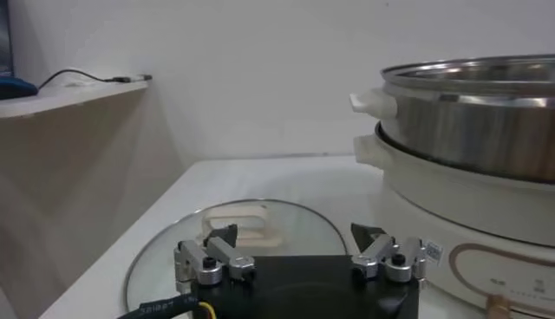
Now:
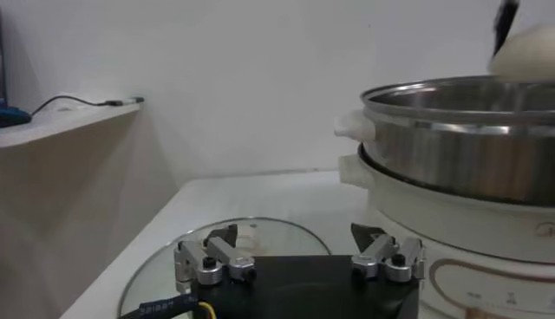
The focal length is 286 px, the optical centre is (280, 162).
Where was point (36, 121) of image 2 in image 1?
[42, 94]
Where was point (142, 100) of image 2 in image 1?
[150, 77]
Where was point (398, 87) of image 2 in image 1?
[421, 67]
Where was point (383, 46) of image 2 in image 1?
[401, 26]
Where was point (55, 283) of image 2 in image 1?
[63, 260]
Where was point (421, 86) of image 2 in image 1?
[446, 66]
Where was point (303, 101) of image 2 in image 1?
[314, 83]
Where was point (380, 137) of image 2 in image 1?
[401, 113]
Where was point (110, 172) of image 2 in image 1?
[117, 151]
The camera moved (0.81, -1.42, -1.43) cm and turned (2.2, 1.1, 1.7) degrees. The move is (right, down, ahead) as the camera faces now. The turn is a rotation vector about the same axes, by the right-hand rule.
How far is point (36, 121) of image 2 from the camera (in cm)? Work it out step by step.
Match in image 1: (42, 94)
Lens distortion: small
With the camera's turn undone = (42, 94) rotated by (-2.2, -1.1, -1.7) degrees = (33, 112)
Parallax in y = 112 - 121 = -9 px, too small to triangulate
Estimated depth ≈ 50.2 cm
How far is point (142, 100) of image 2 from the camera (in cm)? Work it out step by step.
Match in image 1: (150, 77)
Lens distortion: small
With the camera's turn undone = (150, 77) rotated by (-2.2, -1.1, -1.7) degrees = (142, 92)
Parallax in y = 92 - 100 = -8 px, too small to triangulate
Estimated depth ≈ 68.9 cm
